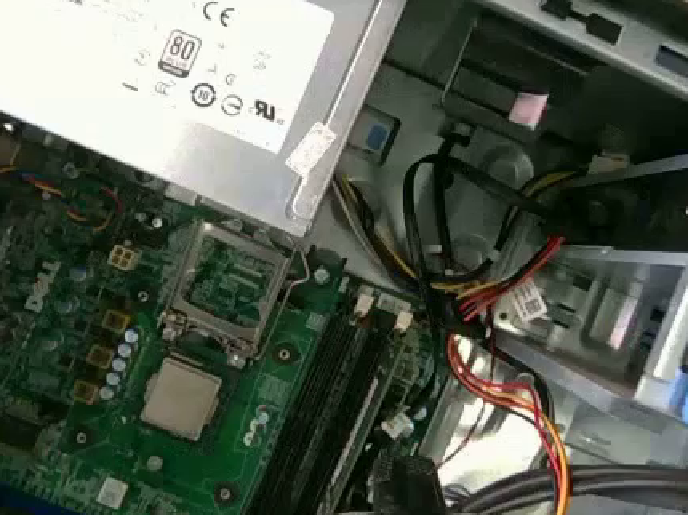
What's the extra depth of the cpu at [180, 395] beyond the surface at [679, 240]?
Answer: 121 millimetres behind.
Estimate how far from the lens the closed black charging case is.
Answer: No closed black charging case in view, so I can't say.
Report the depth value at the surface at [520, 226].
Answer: Close to 314 millimetres.
